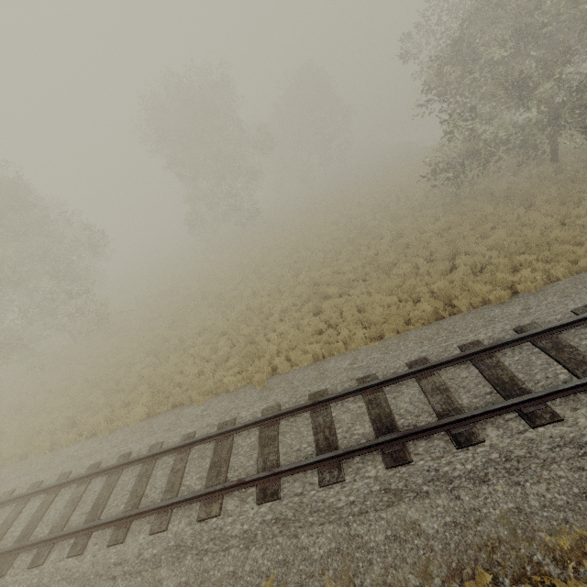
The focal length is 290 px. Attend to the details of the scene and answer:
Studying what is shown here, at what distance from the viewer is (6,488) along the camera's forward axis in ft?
31.6

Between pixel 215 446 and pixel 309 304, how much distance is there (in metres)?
6.74

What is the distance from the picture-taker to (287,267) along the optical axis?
1842 cm

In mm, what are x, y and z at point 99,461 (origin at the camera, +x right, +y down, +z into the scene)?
(-5923, 5139, 8961)

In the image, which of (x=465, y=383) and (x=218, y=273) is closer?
(x=465, y=383)

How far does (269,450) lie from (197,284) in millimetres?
16598

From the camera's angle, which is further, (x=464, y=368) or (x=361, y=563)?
(x=464, y=368)

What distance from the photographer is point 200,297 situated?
2028cm

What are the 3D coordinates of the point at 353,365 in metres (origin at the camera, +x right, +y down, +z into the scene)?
(1.79, 2.14, 8.73)

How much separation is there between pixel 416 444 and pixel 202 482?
16.5 ft

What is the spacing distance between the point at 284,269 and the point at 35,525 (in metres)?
14.1

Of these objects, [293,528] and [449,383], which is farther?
[449,383]

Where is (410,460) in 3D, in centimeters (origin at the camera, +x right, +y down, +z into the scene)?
(226, 324, 568)

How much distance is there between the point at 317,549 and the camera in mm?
5191

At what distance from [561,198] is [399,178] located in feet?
53.7

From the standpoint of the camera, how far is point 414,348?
8422 millimetres

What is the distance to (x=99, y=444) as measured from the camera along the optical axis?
10.0m

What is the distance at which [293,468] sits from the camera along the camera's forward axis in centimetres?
628

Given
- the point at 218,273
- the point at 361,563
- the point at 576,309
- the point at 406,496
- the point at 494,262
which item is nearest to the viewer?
the point at 361,563

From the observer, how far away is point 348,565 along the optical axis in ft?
15.9

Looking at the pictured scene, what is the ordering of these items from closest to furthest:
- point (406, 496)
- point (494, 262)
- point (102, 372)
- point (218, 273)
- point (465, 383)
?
point (406, 496) → point (465, 383) → point (494, 262) → point (102, 372) → point (218, 273)

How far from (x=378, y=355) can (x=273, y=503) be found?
4669 mm

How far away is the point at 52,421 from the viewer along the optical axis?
13055 millimetres
